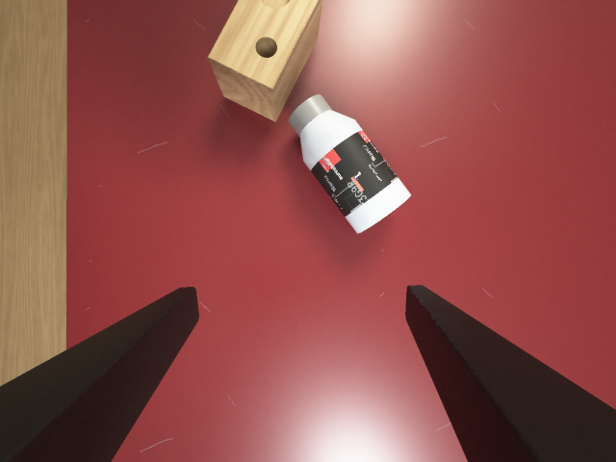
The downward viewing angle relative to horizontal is 85°.
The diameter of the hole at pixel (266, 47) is 14 mm.
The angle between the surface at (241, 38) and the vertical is 90°.
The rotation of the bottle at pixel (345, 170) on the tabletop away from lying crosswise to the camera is 53°.
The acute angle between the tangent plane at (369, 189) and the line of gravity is 79°.
